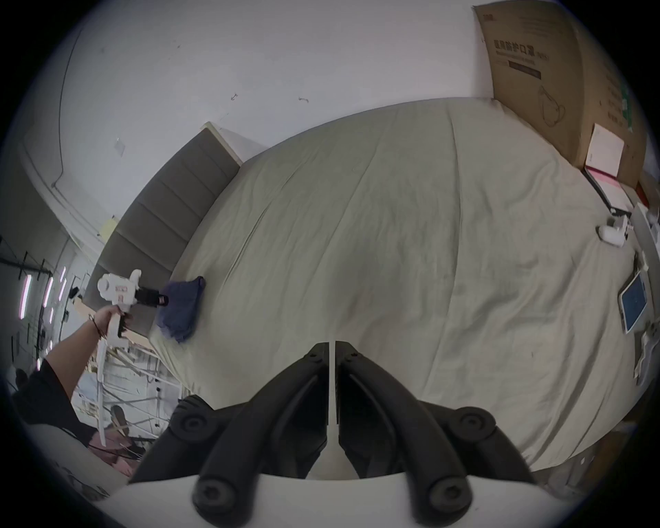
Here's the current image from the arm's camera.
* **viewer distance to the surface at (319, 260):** 35.2 centimetres
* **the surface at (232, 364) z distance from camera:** 31.3 centimetres
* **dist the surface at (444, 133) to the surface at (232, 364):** 76.6 centimetres
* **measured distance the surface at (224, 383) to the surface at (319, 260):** 30.9 centimetres
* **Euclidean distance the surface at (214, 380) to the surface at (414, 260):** 44.1 centimetres
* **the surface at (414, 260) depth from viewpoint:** 27.4 centimetres
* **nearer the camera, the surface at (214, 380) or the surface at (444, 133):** The surface at (214, 380)
